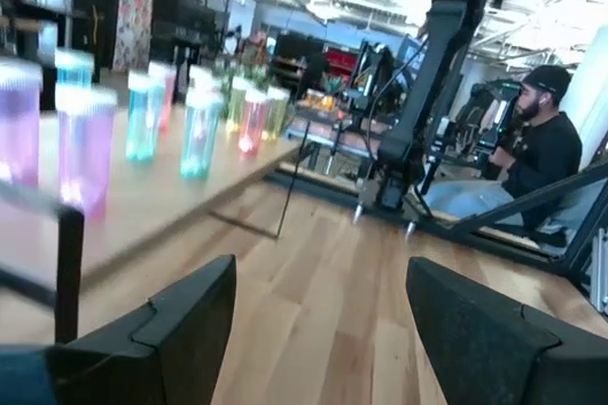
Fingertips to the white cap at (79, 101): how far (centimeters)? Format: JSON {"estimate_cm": 14.1}
